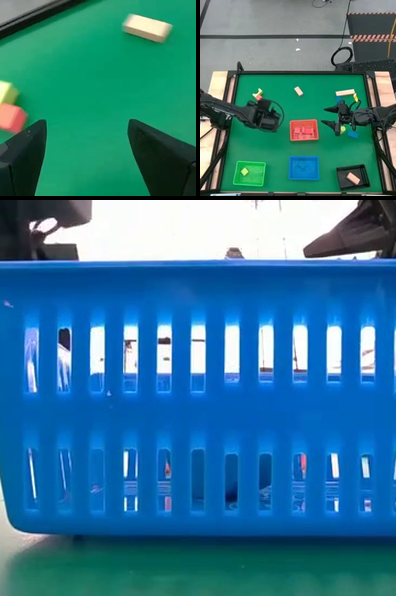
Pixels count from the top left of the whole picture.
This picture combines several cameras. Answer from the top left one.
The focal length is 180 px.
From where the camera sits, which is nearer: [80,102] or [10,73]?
[80,102]

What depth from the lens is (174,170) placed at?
0.071 meters

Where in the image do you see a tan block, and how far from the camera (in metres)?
(147,27), 0.287 metres

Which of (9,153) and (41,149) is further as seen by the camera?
(41,149)

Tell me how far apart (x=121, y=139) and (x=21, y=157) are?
17.4 cm

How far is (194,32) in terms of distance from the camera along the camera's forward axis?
294 millimetres

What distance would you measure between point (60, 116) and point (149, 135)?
173 mm

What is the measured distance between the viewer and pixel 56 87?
0.864 ft

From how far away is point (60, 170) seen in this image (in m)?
0.210

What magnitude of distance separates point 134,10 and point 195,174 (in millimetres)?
321

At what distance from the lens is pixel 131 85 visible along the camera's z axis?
25.8cm

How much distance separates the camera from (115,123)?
23.4 centimetres

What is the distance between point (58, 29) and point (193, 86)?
23.5 centimetres

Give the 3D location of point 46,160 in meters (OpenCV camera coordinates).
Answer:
(-0.066, 0.079, 0.216)

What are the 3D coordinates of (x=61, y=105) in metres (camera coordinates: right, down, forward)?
(-0.053, 0.011, 0.249)

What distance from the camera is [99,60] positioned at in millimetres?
281

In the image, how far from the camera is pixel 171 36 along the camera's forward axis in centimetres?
29.3

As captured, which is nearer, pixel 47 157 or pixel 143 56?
pixel 47 157

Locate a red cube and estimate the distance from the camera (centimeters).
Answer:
[8, 117], 22.1 centimeters
